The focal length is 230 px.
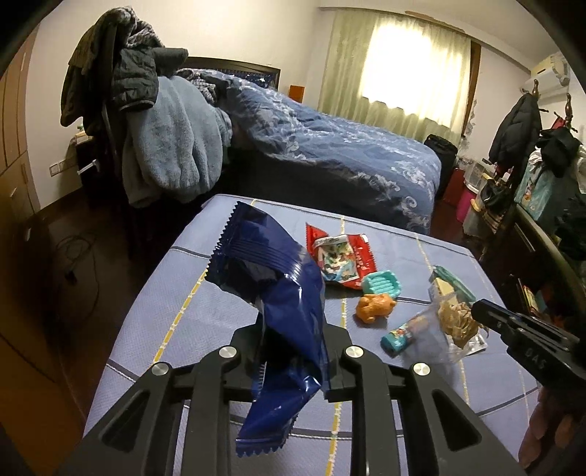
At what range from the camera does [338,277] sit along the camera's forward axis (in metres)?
0.24

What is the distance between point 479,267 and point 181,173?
2.312 feet

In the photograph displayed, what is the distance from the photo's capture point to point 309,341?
7.8cm

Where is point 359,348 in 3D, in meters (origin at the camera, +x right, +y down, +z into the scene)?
(0.027, 0.037, 0.078)

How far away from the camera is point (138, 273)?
0.86 meters

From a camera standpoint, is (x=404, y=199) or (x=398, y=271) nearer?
(x=398, y=271)

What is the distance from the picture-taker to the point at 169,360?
155 mm

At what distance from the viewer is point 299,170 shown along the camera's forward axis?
0.57 metres

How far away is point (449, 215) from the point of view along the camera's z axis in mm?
1968

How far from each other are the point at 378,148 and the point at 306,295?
2.434ft

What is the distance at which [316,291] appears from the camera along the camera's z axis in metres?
0.10

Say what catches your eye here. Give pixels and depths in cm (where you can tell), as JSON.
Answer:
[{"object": "cluttered shelf", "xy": [542, 205]}, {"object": "blue checked tablecloth", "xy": [176, 330], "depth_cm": 17.9}, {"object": "teal tube", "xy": [397, 335], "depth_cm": 20.0}, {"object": "crumpled dark blue snack wrapper", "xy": [278, 293], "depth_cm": 8.4}]

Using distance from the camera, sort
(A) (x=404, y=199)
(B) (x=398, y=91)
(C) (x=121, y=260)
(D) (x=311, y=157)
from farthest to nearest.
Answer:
(B) (x=398, y=91)
(C) (x=121, y=260)
(D) (x=311, y=157)
(A) (x=404, y=199)

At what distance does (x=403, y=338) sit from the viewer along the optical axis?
0.649 ft

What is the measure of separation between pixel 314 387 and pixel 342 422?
111 millimetres

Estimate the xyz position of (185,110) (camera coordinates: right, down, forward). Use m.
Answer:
(-0.262, -0.361, 0.443)

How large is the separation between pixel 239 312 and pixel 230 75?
82.2 cm

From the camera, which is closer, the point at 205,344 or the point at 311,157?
the point at 205,344
